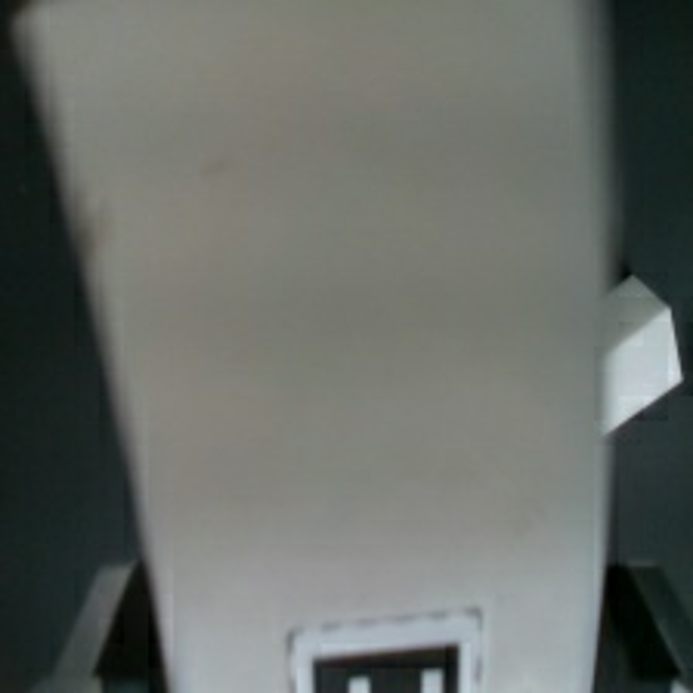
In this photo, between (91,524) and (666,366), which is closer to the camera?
(666,366)

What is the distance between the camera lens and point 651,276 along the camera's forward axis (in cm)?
23.1

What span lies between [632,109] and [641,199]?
24mm

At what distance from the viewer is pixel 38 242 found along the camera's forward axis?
0.23 m

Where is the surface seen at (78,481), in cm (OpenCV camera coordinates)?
(-14.0, 4.0, 25.2)

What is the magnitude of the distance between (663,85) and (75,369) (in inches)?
11.13

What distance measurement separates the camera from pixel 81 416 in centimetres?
24.5

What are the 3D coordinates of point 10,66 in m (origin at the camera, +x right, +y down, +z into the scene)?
(-0.150, -0.068, 0.214)

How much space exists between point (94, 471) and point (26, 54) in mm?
115

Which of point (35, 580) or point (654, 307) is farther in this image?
point (35, 580)

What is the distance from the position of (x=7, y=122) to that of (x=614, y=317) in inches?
10.94

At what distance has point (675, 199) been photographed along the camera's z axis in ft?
0.74

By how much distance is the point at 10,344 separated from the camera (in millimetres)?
239

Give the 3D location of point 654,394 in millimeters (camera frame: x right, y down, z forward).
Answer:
(131, 13, 213)

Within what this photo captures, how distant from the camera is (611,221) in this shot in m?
0.23

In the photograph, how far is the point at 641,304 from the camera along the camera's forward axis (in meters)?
0.22

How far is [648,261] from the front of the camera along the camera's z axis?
0.754 feet

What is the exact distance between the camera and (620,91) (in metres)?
0.22

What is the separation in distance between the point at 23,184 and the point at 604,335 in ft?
0.87

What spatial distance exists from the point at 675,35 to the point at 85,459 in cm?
29.9
